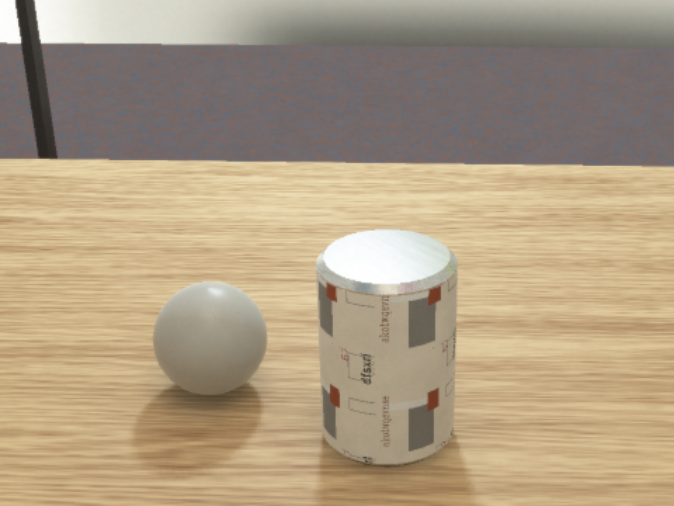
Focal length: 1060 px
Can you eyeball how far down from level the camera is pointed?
25°
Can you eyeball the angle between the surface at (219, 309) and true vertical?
56°
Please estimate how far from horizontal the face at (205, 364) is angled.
88°
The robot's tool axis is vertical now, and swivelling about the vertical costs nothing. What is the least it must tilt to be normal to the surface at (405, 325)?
90°
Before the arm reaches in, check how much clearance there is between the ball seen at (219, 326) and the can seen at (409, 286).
4.5 centimetres
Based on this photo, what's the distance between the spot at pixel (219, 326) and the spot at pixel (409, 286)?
13.2 centimetres
